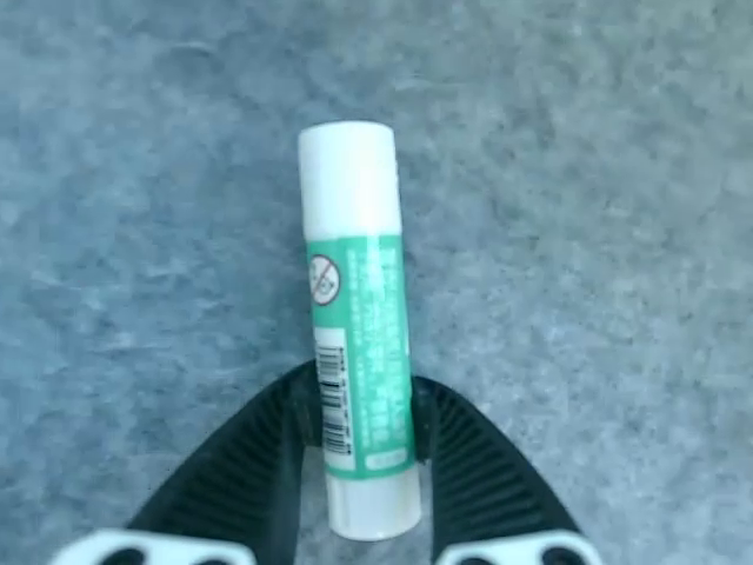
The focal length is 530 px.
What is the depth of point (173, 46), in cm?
12.9
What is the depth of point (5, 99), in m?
0.129
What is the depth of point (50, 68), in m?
0.129
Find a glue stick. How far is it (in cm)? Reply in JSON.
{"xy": [348, 167], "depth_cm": 10.5}
